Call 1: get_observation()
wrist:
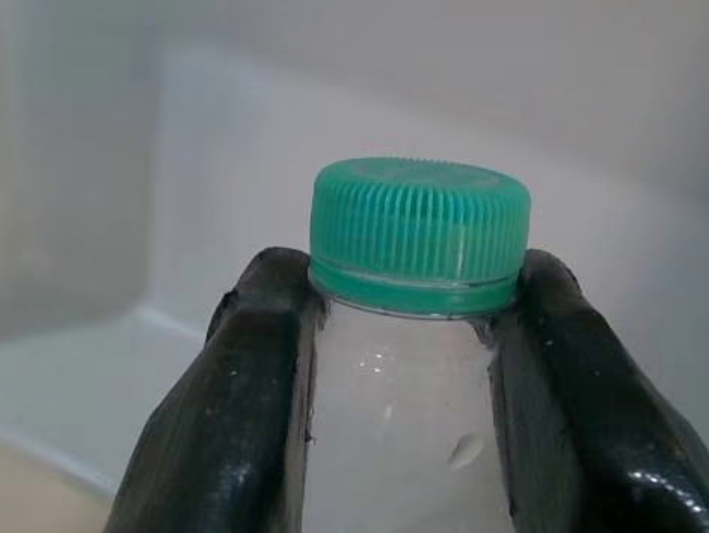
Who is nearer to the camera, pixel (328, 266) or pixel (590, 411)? Pixel (590, 411)
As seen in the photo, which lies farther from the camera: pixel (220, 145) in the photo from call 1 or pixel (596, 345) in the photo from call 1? Pixel (220, 145) in the photo from call 1
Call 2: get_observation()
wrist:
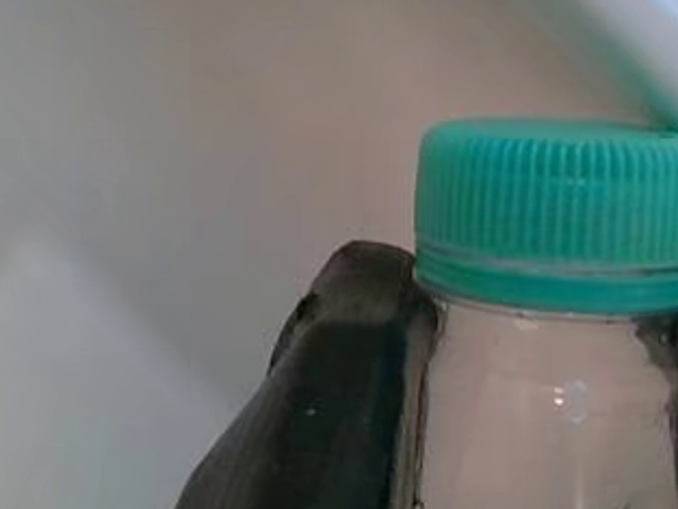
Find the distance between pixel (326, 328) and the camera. 7.4cm
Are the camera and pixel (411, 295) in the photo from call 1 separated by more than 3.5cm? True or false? True
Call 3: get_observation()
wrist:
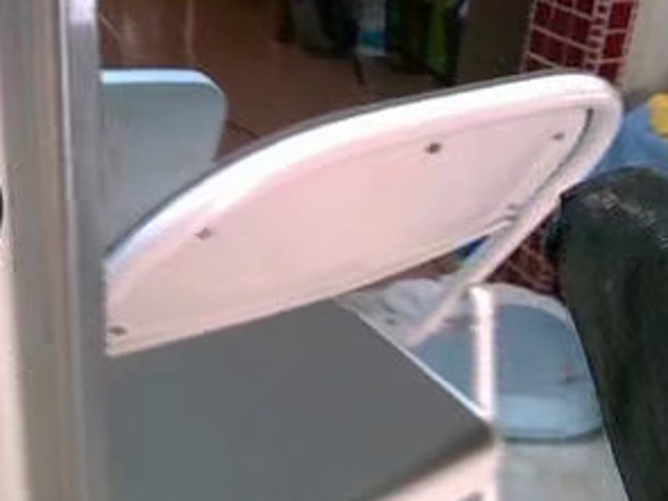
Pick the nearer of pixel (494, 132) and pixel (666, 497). Pixel (666, 497)
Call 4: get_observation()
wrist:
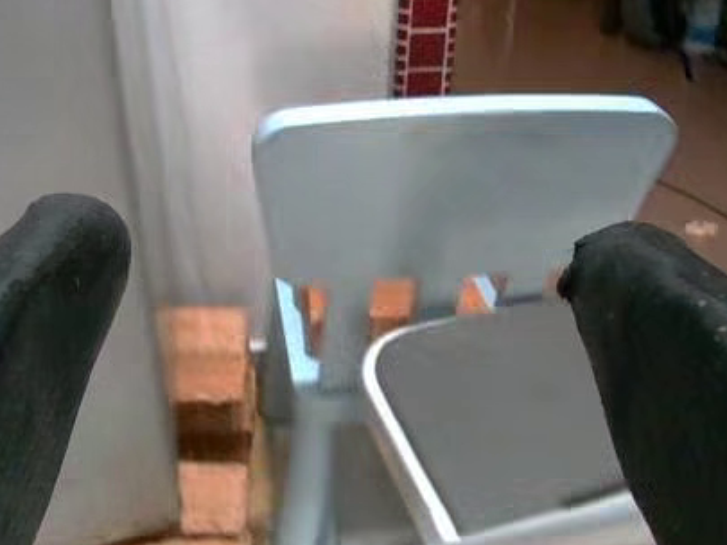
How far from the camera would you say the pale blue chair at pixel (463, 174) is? 63.2cm
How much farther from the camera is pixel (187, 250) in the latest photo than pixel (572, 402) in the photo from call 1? 98.2cm
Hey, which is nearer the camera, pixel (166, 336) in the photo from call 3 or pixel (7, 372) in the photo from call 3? Pixel (7, 372) in the photo from call 3
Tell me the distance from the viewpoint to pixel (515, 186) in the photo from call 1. 8.3cm
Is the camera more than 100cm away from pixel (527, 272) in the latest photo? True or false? False
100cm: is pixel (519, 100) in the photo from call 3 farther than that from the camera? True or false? False
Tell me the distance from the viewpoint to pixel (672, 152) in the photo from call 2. 7.5cm
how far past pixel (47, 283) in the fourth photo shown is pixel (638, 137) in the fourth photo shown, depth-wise 56.5cm
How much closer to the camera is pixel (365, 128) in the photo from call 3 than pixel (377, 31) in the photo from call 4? 41.4cm
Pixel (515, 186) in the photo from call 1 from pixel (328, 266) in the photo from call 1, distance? 2.8cm
